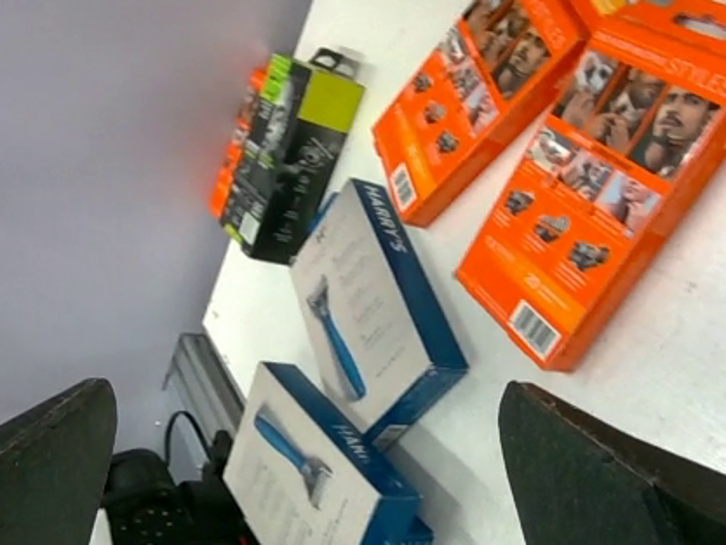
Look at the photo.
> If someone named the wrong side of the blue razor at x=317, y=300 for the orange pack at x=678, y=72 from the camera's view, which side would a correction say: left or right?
Right
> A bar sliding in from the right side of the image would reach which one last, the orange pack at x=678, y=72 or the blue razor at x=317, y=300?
The blue razor
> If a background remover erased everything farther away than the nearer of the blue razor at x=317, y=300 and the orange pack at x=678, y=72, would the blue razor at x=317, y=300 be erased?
Yes
